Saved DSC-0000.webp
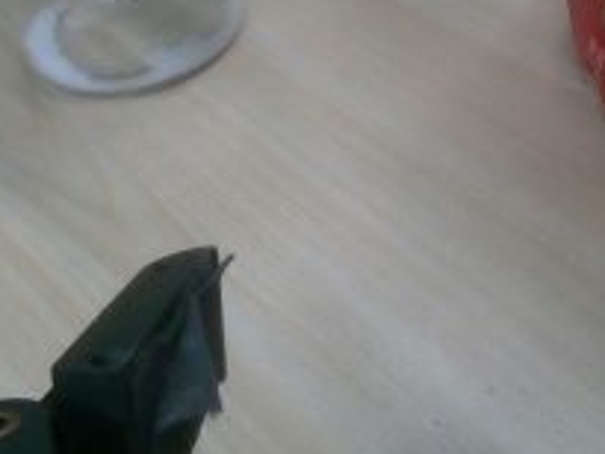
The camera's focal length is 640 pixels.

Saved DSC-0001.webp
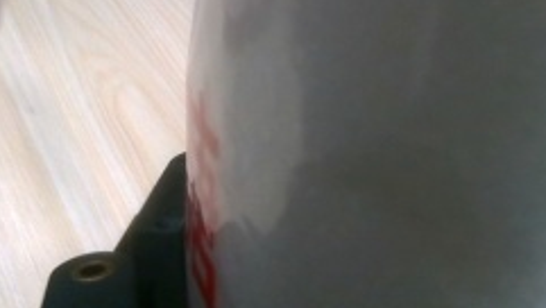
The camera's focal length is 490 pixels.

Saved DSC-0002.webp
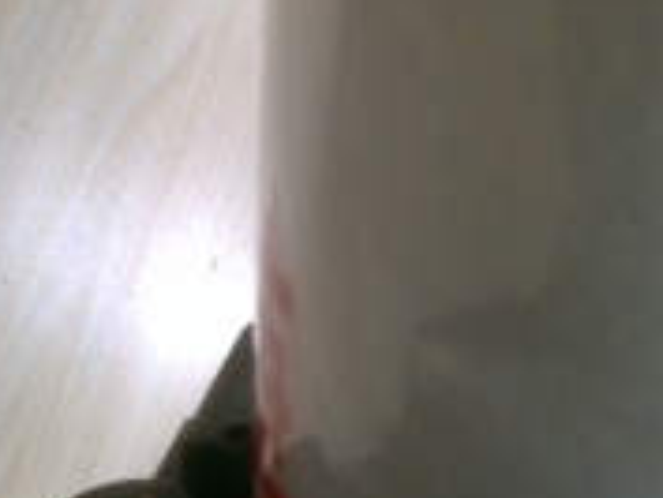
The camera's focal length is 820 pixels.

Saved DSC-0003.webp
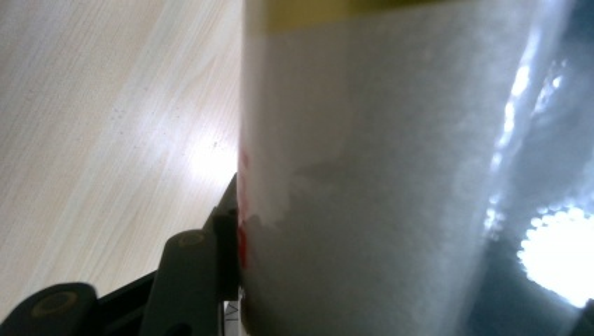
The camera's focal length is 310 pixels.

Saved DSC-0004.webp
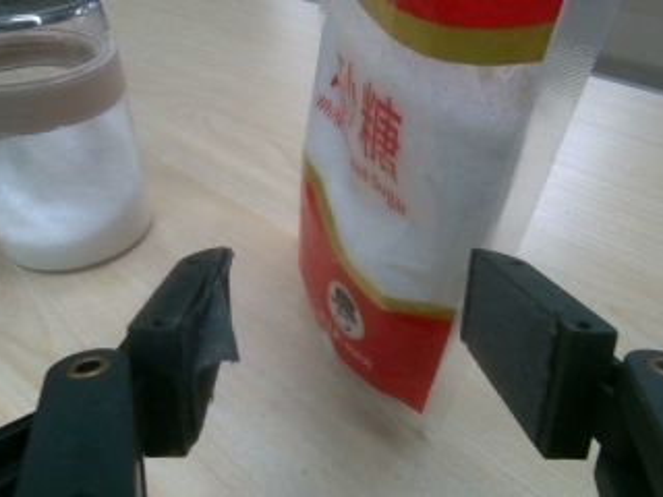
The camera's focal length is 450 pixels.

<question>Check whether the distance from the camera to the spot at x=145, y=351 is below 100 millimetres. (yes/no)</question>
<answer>yes</answer>
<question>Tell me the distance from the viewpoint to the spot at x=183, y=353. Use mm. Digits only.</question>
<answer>68</answer>
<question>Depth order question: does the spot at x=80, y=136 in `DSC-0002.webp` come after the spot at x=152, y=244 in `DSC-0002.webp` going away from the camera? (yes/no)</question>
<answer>no</answer>
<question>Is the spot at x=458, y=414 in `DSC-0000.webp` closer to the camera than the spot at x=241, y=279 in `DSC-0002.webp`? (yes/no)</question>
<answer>yes</answer>
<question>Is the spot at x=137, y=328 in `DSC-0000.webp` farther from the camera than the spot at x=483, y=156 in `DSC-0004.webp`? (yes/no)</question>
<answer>no</answer>
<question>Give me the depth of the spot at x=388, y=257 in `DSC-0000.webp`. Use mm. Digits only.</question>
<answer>167</answer>
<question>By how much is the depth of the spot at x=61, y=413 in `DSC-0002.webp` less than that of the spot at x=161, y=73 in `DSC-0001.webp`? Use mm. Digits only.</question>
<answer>66</answer>
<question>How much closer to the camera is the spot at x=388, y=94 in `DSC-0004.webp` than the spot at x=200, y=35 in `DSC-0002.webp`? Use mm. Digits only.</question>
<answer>158</answer>
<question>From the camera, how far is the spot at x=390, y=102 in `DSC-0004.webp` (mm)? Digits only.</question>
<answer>112</answer>
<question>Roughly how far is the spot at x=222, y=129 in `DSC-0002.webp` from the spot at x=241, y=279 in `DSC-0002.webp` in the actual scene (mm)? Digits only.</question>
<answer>70</answer>
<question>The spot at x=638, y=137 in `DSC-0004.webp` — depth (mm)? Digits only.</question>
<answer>360</answer>
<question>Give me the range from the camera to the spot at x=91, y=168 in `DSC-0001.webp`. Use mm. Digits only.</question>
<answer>228</answer>
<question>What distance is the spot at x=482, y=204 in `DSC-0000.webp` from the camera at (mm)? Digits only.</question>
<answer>174</answer>
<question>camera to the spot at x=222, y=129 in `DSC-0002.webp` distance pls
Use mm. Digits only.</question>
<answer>297</answer>
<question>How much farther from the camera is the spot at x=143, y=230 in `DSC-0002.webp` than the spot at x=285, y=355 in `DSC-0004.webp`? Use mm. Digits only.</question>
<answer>77</answer>
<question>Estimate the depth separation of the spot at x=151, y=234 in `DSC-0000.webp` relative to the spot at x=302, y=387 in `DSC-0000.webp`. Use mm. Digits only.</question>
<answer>33</answer>
